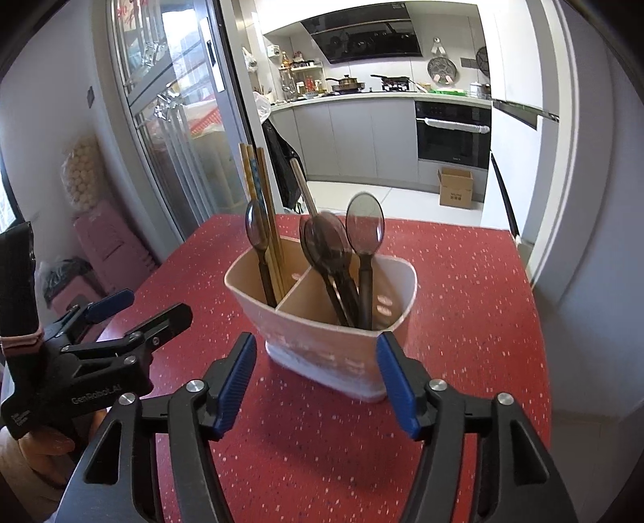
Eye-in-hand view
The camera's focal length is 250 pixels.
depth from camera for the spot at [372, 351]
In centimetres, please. 15.6 cm, roughly.
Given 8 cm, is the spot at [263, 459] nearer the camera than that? no
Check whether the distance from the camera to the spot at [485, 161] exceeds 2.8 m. no
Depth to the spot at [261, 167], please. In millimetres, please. 226 mm from the camera.
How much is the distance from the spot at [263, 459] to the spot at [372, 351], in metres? Just about 0.166 m.
